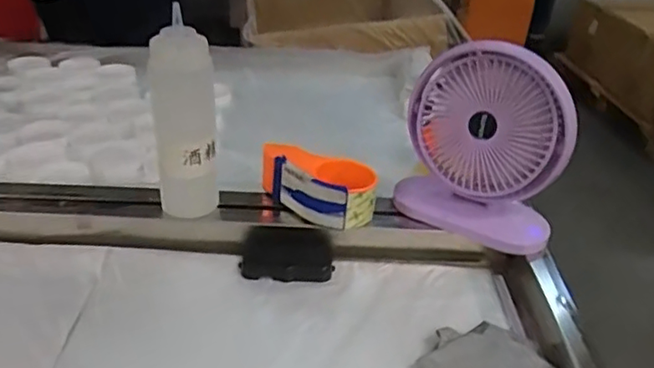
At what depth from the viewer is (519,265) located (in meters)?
0.75

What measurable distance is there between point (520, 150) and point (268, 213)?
1.054ft

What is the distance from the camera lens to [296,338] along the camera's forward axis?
647mm

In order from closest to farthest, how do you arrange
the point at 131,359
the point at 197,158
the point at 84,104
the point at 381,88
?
the point at 131,359 → the point at 197,158 → the point at 84,104 → the point at 381,88

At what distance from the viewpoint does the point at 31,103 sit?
1.06 m

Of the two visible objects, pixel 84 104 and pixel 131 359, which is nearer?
pixel 131 359

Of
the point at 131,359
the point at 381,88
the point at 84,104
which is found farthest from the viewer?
the point at 381,88

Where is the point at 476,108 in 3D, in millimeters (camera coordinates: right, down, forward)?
(174, -88, 713)

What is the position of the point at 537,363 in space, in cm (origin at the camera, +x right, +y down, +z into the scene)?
(21.3, 18.1, 61.9)

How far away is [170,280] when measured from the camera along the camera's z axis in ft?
2.30

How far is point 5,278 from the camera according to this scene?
686mm

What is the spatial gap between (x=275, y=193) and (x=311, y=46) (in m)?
0.65

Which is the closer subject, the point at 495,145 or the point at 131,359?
the point at 131,359

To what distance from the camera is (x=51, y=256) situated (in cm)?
72.9

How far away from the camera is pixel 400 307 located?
0.69 metres

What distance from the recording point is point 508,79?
2.280 feet

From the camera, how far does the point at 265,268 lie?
715mm

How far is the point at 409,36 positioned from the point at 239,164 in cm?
60.0

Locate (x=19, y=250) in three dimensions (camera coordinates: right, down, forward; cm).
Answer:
(-36.9, 8.0, 73.5)

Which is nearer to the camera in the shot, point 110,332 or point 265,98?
point 110,332

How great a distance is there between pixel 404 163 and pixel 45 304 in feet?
1.79

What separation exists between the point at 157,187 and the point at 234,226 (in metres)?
0.12

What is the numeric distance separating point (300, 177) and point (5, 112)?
589 millimetres
